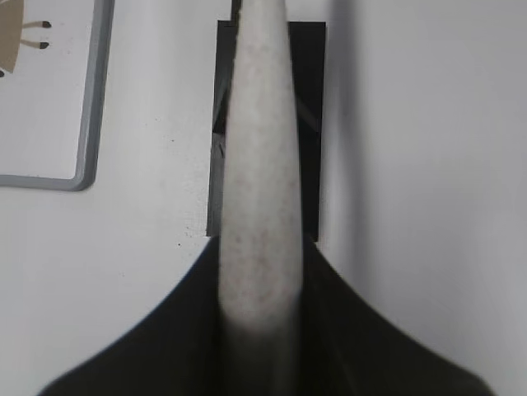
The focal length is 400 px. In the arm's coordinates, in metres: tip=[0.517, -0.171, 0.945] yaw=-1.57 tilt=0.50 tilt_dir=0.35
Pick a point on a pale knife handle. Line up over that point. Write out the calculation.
Pale knife handle: at (258, 165)
Where the gripper would land: (261, 267)
Error right in the picture ≈ 0.006 m
Error up in the picture ≈ 0.028 m
Picture right, in the arm's axes = (cos(yaw), sin(yaw)) = (cos(-1.57), sin(-1.57)) = (0.001, -1.000)
Picture up, in the arm's axes = (-sin(yaw), cos(yaw)) = (1.000, 0.001)
Move = error right × picture right + error up × picture up = 0.006 × (0.001, -1.000) + 0.028 × (1.000, 0.001) = (0.028, -0.006) m
Target = tip + move = (0.517, -0.171) + (0.028, -0.006) = (0.545, -0.177) m
Length of the move = √(0.028² + (-0.006)²) = 0.029 m
Lined up before the move (within 0.02 m)? 0.029 ≥ 0.02, so no
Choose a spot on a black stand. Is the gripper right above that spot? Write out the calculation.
Black stand: at (312, 124)
Where the gripper would land: (261, 267)
Error right in the picture ≈ 0.011 m
Error up in the picture ≈ 0.067 m
Picture right, in the arm's axes = (cos(yaw), sin(yaw)) = (cos(-1.57), sin(-1.57)) = (0.001, -1.000)
Picture up, in the arm's axes = (-sin(yaw), cos(yaw)) = (1.000, 0.001)
Move = error right × picture right + error up × picture up = 0.011 × (0.001, -1.000) + 0.067 × (1.000, 0.001) = (0.067, -0.011) m
Target = tip + move = (0.517, -0.171) + (0.067, -0.011) = (0.584, -0.182) m
Length of the move = √(0.067² + (-0.011)²) = 0.068 m
Lined up (within 0.02 m)? 0.068 ≥ 0.02, so no
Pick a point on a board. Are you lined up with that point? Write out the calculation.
Board: at (50, 124)
Where the gripper would land: (261, 267)
Error right in the picture ≈ -0.179 m
Error up in the picture ≈ 0.075 m
Picture right, in the arm's axes = (cos(yaw), sin(yaw)) = (cos(-1.57), sin(-1.57)) = (0.001, -1.000)
Picture up, in the arm's axes = (-sin(yaw), cos(yaw)) = (1.000, 0.001)
Move = error right × picture right + error up × picture up = -0.179 × (0.001, -1.000) + 0.075 × (1.000, 0.001) = (0.075, 0.179) m
Target = tip + move = (0.517, -0.171) + (0.075, 0.179) = (0.592, 0.008) m
Length of the move = √(0.075² + 0.179²) = 0.194 m
Lined up (within 0.02 m)? 0.194 ≥ 0.02, so no
